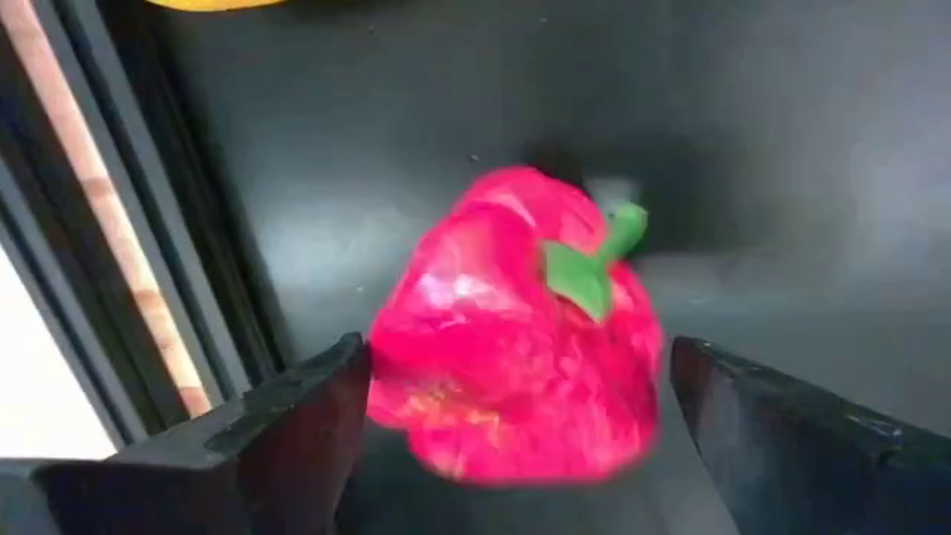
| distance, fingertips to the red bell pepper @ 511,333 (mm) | 14 |
